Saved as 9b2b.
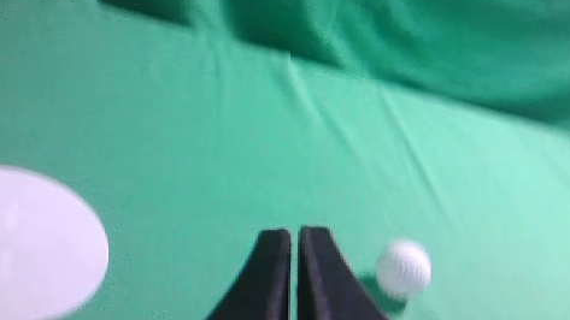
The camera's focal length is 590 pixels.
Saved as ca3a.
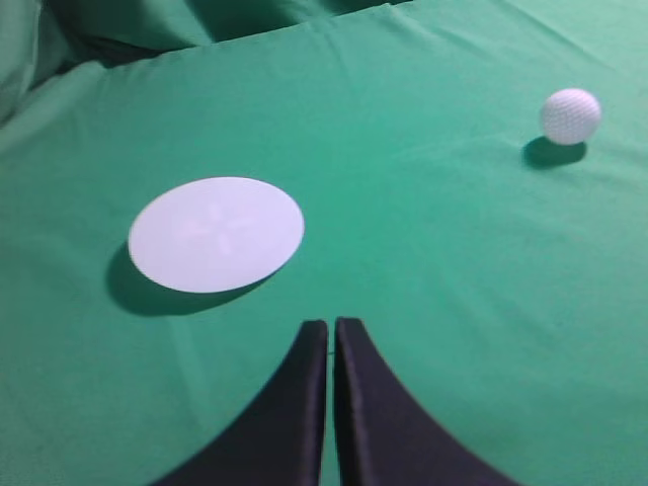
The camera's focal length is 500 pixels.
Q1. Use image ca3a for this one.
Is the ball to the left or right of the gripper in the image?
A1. Right.

